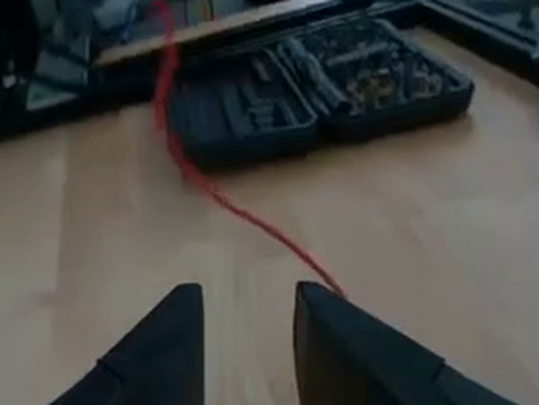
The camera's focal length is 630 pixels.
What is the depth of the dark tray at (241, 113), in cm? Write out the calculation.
Real span ≈ 8.8 cm
Edges: (171, 129), (301, 97)
Span in the image = sqrt((301 - 171)^2 + (129 - 97)^2) = 134 px
Depth = focal length * real span / span in the image = 630 * 8.8 / 134 = 41.4 cm
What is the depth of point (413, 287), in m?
0.259
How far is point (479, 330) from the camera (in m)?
0.232
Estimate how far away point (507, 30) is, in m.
0.418
